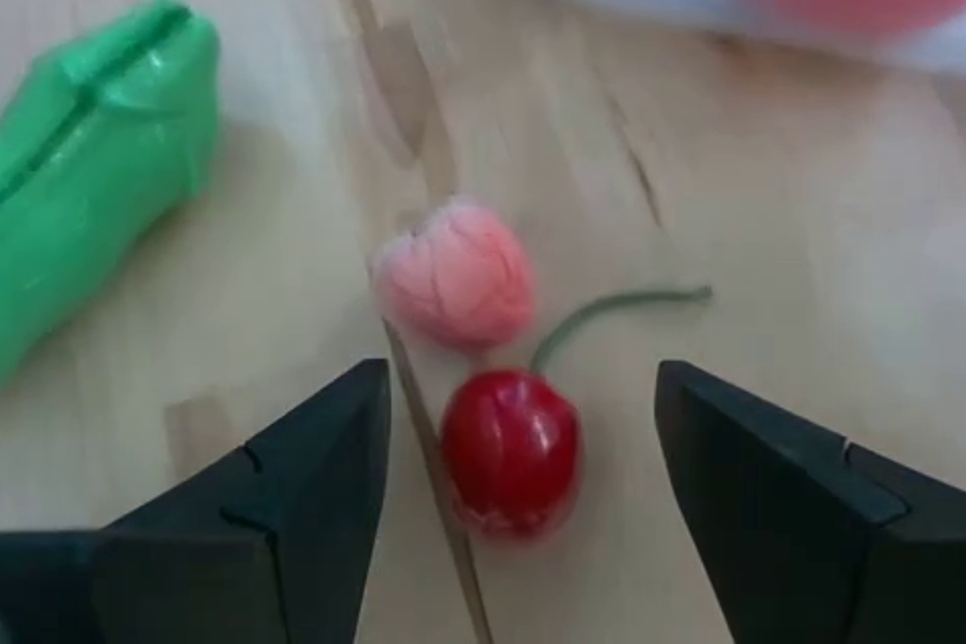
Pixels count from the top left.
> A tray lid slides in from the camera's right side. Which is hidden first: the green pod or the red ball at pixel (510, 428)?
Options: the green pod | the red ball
the red ball
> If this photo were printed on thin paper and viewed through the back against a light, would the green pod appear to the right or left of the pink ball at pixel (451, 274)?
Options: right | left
right
